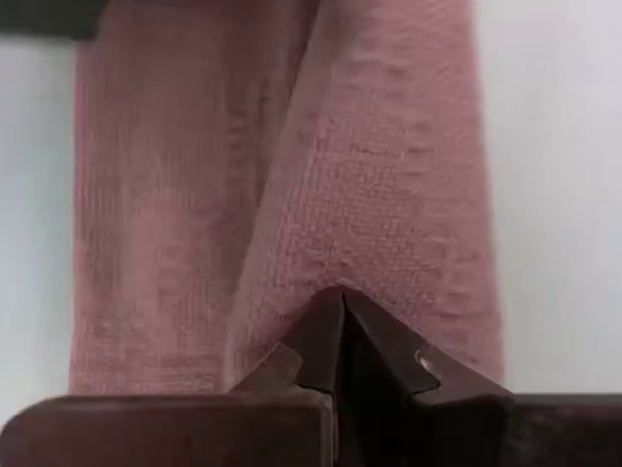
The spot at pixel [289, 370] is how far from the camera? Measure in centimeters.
6.5 cm.
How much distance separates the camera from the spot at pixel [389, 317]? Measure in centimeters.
8.7 cm.
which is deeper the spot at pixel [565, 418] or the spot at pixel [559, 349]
The spot at pixel [559, 349].
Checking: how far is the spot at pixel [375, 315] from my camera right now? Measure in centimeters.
8.8 cm.
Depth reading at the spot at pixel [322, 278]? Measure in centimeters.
10.7 cm.
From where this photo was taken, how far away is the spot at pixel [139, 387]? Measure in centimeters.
11.6 cm.
